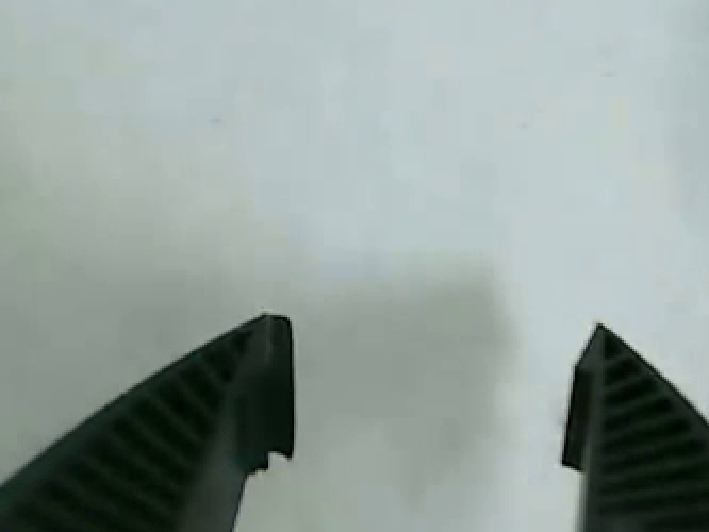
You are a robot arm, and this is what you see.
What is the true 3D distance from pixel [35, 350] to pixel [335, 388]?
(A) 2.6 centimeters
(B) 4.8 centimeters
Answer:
(B) 4.8 centimeters
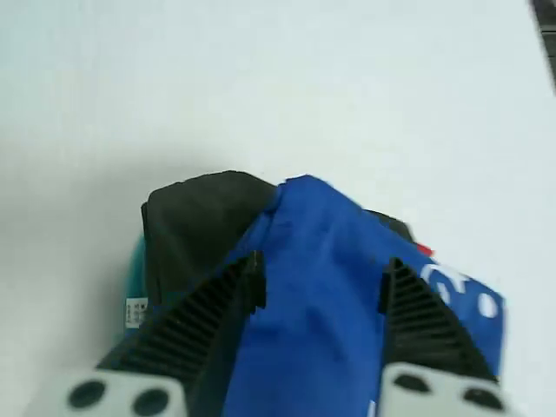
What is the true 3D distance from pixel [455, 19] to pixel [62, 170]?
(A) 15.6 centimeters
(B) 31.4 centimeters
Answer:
(B) 31.4 centimeters
